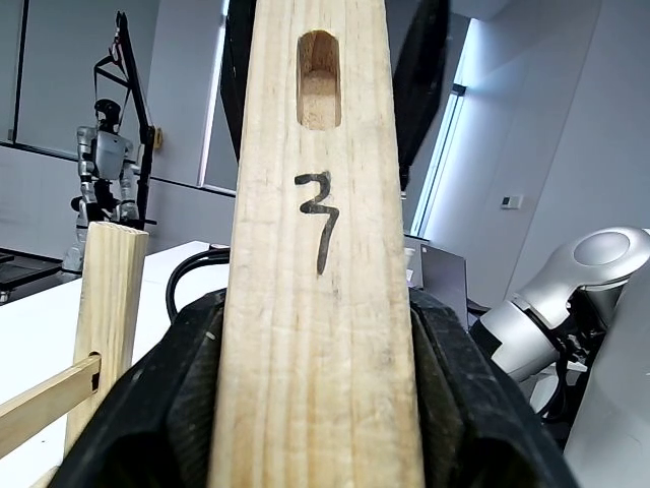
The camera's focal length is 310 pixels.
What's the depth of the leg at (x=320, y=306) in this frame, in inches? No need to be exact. I'd say 3 in.
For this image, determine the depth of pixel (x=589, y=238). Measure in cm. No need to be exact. Its depth is about 29 cm.
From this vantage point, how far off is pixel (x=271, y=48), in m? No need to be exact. Its depth is about 0.09 m.
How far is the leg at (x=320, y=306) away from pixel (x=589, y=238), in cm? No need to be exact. roughly 34 cm
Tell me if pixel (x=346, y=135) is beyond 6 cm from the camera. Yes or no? Yes
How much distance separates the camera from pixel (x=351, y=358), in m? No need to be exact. I'd estimate 0.06 m.
